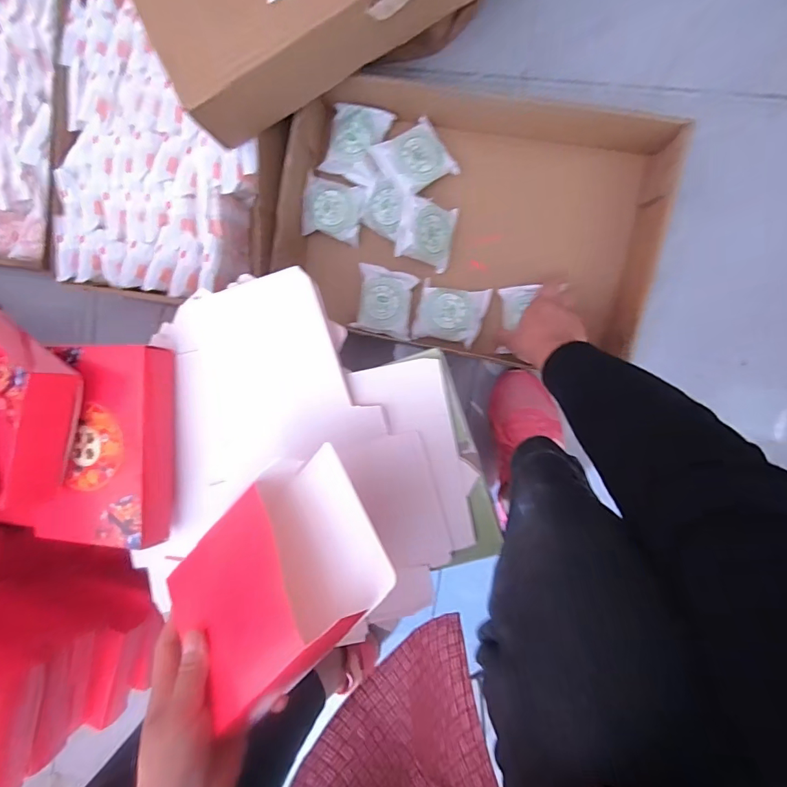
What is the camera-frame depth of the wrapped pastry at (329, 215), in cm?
60.2
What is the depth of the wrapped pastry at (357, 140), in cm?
58.7
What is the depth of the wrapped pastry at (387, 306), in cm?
60.0
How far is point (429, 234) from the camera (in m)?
0.564
